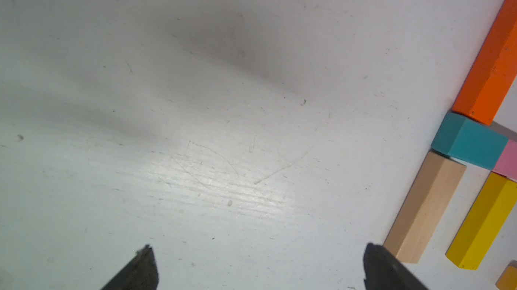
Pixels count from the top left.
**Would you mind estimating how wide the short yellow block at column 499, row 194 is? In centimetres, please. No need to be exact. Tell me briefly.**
Maybe 3 centimetres.

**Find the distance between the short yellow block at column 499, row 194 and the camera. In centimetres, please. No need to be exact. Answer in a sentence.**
The depth is 22 centimetres.

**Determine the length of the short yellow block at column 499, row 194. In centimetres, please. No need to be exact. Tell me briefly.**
Probably 9 centimetres.

